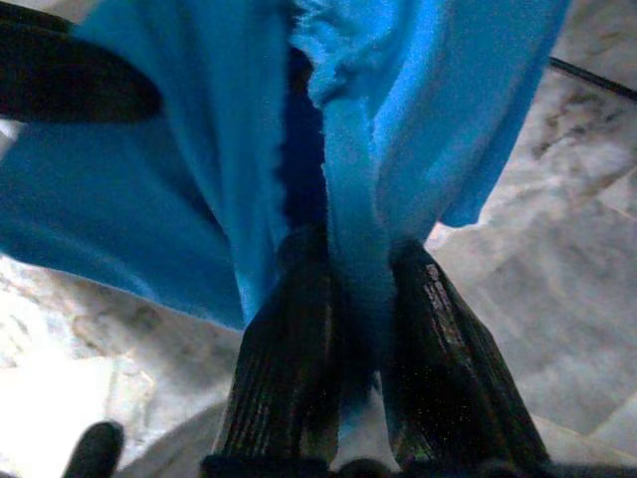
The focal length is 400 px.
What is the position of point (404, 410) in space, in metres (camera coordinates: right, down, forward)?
(0.014, 0.029, 0.068)

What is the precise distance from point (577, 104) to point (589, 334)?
599mm

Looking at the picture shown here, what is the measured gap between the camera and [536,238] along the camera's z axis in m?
0.838

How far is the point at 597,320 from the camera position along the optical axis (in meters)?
0.764

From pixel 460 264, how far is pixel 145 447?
64.7cm

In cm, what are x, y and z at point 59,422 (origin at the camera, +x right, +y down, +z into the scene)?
(-42.3, 30.4, 65.5)

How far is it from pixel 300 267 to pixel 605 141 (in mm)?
1147

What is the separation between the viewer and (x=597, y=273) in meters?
0.808

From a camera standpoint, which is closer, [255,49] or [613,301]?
[255,49]

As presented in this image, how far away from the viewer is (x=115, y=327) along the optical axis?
0.726m

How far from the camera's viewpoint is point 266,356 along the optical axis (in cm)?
6.2

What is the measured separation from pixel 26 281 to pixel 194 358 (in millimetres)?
363

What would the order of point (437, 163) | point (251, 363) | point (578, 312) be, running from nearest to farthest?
point (251, 363) < point (437, 163) < point (578, 312)

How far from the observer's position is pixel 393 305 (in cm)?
7.0

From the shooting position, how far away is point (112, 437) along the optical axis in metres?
0.636

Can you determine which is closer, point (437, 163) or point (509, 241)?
point (437, 163)

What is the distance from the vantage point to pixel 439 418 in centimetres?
6.1

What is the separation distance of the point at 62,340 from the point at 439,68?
826 millimetres

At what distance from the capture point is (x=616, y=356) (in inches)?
28.94

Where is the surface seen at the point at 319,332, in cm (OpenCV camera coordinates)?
(0.0, 1.5, 6.3)

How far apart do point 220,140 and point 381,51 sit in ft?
0.186

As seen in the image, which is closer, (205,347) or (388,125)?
(388,125)

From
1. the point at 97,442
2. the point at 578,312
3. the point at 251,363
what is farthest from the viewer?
the point at 578,312
